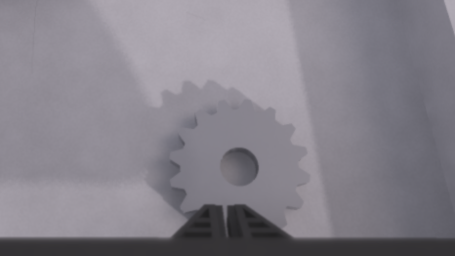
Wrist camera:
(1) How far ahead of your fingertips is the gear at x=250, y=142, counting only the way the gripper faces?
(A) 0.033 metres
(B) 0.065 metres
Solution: (A) 0.033 metres
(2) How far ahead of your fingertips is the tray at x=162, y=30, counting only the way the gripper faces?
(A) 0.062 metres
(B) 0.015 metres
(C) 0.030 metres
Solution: (A) 0.062 metres
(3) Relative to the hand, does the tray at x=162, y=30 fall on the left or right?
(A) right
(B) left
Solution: (B) left
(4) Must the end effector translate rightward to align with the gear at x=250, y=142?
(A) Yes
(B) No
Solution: (A) Yes
